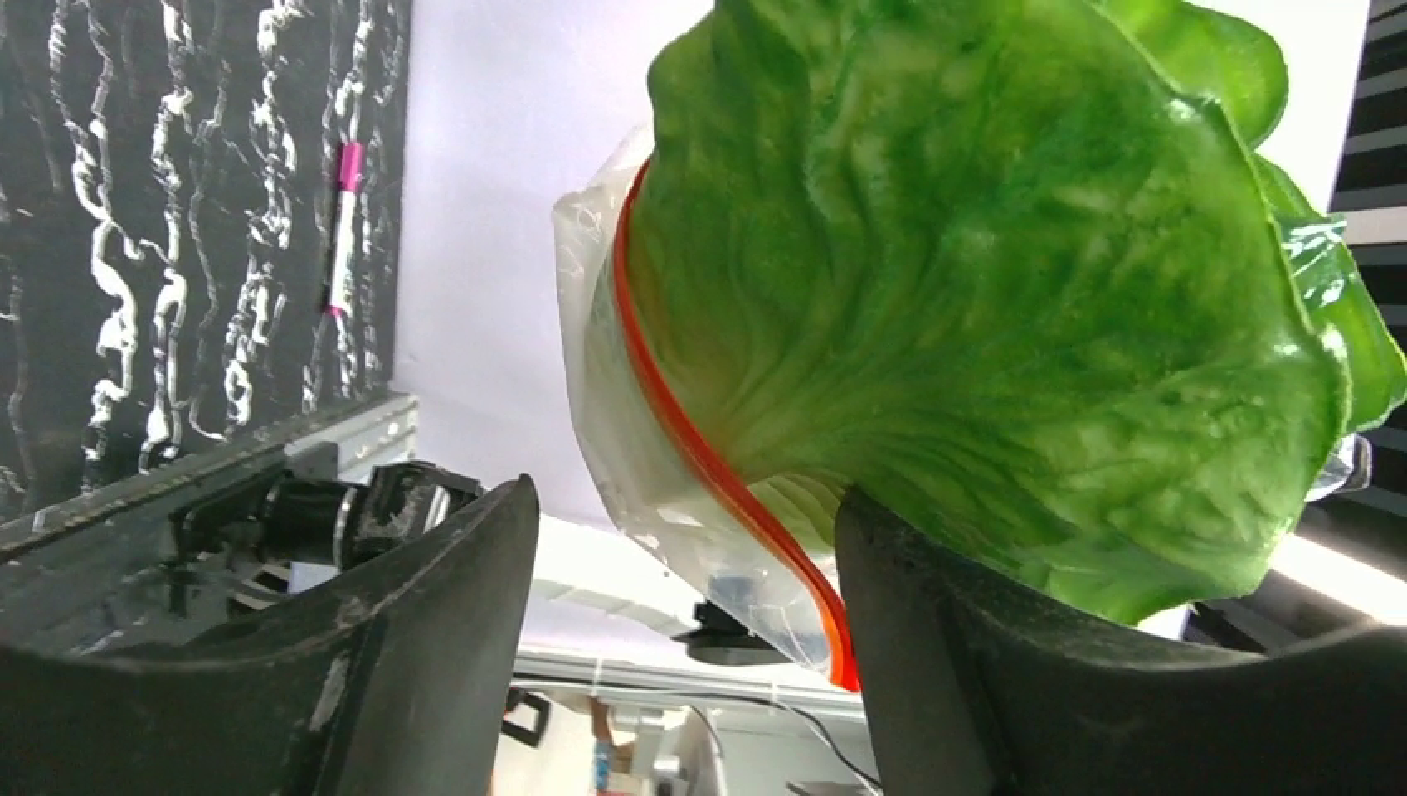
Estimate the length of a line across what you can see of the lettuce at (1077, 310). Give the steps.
Actual size ~ 13.6 cm
Edges: (637, 310), (1376, 310)
Size in pixels = 1376 - 637 = 739 px
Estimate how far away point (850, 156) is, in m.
0.114
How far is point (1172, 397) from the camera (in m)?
0.112
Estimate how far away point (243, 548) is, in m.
0.481
